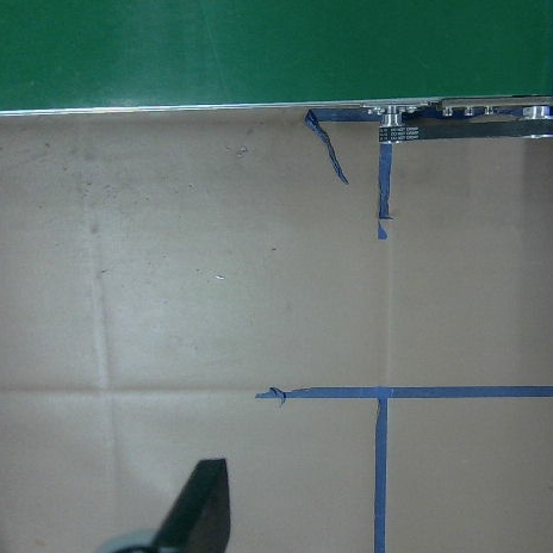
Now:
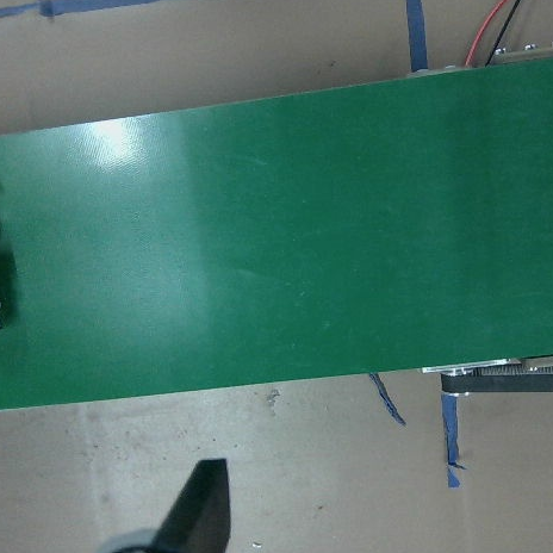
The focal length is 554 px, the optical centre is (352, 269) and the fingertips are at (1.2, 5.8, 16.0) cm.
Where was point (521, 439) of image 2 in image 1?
[439, 201]
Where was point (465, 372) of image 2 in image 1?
[397, 116]
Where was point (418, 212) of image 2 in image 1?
out of view
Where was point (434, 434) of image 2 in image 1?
[370, 193]
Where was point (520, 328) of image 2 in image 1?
[441, 64]
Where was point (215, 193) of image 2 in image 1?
out of view
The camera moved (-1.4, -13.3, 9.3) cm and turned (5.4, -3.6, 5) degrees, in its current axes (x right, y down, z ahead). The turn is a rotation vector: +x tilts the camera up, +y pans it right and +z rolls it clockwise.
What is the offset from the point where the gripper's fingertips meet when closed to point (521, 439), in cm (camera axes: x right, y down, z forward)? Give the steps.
In image 1: (439, 201)
Lens distortion: small
With the camera's turn undone = (439, 201) rotated by (-5.4, 3.6, -5) degrees = (470, 244)
Parallax in y = 244 − 439 = -195 px
Pixels from centre = 244 − 269 = -25 px
Depth = (focal length × move down − pixels from centre × move ahead) ÷ parallax = (554 × (-13.3) − (-25) × 9.3) ÷ (-195) = (-7368.2 − (-232.5)) ÷ (-195) = -7135.7 ÷ (-195) = 36.6 cm
Right of the camera = (x − centre x) × depth ÷ focal length = (521 − 352) × 36.6 ÷ 554 = 11.2 cm
Down from the camera = (y − centre y) × depth ÷ focal length = (439 − 269) × 36.6 ÷ 554 = 11.2 cm
Offset = (right, down, depth) − fingertips = (11.2, 11.2, 36.6) − (1.2, 5.8, 16.0) = (10.0, 5.4, 20.6) cm
If I closed now, would that point be between the fingertips? no
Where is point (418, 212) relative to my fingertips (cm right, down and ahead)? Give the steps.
In image 1: out of view, so can't triangulate
Estimated depth ≈ 28.8 cm
Right of the camera = (x − centre x) × depth ÷ focal length = (418 − 352) × 28.8 ÷ 554 = 3.4 cm
Down from the camera = (y − centre y) × depth ÷ focal length = (212 − 269) × 28.8 ÷ 554 = -3.0 cm
Offset = (right, down, depth) − fingertips = (3.4, -3.0, 28.8) − (1.2, 5.8, 16.0) = (2.2, -8.8, 12.8) cm
If I closed now, would that point be between the fingertips? no
